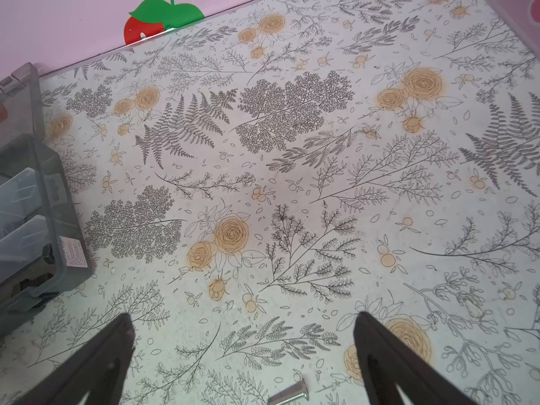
For the TCP to aim directly at the silver screw at (296,391), the required in-plane correction is 4 cm to the right and 14 cm down.
Counting only the direction the gripper points, the silver screw at (296,391) is ahead of the jaw tips by 4 cm.
